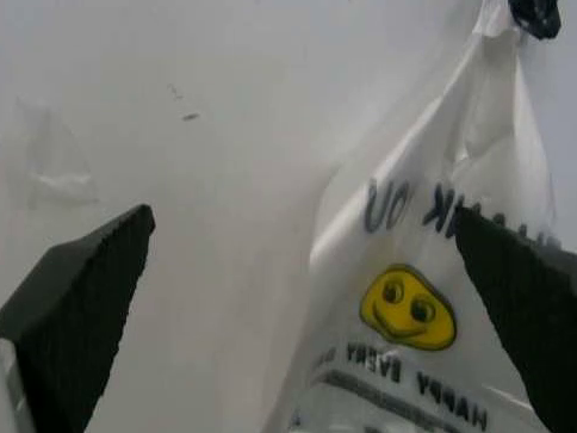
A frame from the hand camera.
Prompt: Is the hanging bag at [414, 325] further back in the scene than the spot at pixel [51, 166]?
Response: Yep.

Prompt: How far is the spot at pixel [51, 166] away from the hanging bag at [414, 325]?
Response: I'd say 34.4 centimetres.

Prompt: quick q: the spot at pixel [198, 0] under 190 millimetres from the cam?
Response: Nope.

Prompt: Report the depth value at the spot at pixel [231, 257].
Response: Roughly 35.8 centimetres.

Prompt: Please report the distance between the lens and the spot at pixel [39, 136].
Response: I'd say 30.5 centimetres.

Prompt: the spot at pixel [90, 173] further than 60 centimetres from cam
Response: Nope.

